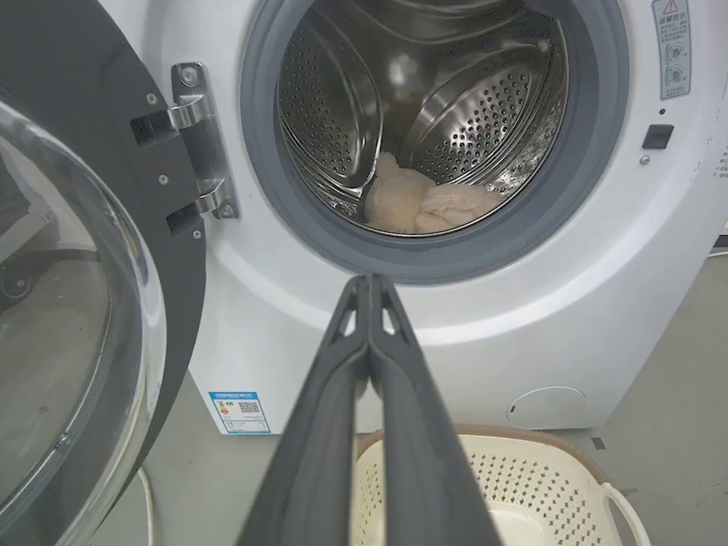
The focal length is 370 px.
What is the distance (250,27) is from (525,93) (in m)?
0.45

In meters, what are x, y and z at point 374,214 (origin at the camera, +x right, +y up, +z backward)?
(0.014, 0.088, -0.558)

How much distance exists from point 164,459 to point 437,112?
2.389ft

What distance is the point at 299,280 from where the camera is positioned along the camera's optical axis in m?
0.43

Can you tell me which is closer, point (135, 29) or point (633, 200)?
point (135, 29)

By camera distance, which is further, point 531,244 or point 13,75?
point 531,244

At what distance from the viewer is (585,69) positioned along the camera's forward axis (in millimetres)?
297

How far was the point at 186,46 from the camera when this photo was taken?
29.3 centimetres

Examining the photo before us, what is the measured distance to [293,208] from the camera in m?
0.37

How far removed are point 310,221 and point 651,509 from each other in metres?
0.62

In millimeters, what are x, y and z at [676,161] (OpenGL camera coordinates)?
(294, 106, -325)

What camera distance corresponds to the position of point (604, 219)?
1.204ft

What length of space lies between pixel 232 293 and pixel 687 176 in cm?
47.2

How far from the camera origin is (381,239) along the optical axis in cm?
47.6

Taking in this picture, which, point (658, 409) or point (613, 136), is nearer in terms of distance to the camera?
point (613, 136)

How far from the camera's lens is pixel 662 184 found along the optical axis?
340mm

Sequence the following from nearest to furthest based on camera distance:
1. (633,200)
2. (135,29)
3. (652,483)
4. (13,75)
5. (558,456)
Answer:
(13,75), (135,29), (633,200), (558,456), (652,483)

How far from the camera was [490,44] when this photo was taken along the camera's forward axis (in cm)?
56.0

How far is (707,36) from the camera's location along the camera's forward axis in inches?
10.35

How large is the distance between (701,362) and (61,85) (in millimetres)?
1005

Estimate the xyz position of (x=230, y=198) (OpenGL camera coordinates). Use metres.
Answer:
(-0.130, 0.073, -0.364)

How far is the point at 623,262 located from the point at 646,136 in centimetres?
12.9

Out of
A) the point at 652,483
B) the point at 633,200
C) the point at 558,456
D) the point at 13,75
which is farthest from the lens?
the point at 652,483
